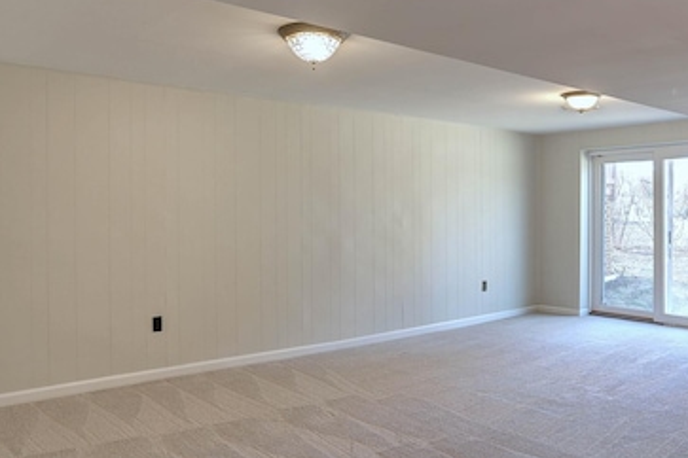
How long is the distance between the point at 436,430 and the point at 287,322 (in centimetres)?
230

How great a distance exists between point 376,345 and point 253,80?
282cm

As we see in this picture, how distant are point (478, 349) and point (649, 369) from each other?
1511 mm

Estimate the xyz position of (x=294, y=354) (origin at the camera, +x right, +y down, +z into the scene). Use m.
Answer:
(-0.43, 1.13, 5.65)

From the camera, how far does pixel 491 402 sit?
4.15m

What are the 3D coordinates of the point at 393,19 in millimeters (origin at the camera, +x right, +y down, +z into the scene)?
(191, -793, 2324)

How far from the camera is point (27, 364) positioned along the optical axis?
4.47 meters

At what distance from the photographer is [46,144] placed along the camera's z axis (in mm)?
4520

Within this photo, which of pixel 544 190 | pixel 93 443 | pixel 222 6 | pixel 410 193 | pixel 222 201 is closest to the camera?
pixel 222 6

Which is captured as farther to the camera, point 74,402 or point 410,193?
point 410,193

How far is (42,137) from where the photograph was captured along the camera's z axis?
4.50 metres

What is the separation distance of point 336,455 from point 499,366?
224 cm

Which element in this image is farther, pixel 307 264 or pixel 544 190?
pixel 544 190

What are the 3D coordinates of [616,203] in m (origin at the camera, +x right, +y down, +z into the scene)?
(3.34, -0.31, 7.32)

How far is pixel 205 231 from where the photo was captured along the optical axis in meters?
5.21

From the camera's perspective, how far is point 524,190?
7.76m

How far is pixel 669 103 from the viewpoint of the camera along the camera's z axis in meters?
4.02

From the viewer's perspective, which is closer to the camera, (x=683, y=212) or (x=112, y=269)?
(x=112, y=269)

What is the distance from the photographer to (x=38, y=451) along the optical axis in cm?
350

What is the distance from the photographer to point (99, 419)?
13.2 ft

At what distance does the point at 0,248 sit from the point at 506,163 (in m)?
5.44

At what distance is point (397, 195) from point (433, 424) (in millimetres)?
3095

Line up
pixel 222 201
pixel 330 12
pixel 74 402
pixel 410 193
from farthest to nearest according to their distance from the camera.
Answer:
pixel 410 193 → pixel 222 201 → pixel 74 402 → pixel 330 12
